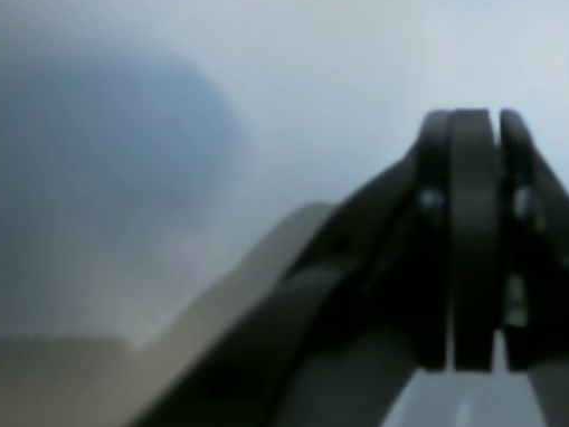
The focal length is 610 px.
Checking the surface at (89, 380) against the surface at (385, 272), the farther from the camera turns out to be the surface at (89, 380).
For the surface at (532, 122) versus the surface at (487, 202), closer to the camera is the surface at (487, 202).
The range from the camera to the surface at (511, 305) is 9.2 cm.
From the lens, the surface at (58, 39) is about 18.3 cm away.
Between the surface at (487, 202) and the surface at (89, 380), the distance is 13.0 cm.
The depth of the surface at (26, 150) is 18.5 cm.
